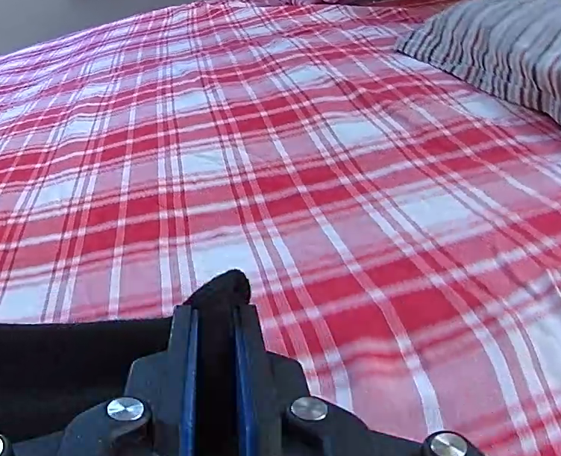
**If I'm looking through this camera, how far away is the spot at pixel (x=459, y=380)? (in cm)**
~20.0 centimeters.

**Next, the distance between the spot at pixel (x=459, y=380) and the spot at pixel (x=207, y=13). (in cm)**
~112.0 centimeters.

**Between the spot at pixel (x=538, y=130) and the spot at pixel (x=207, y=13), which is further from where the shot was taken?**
The spot at pixel (x=207, y=13).

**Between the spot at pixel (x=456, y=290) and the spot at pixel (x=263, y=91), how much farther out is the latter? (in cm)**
~33.3 centimeters.

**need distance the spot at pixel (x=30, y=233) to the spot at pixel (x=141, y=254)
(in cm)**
~13.7 centimeters.

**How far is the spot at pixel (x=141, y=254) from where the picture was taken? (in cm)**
~35.4 centimeters.

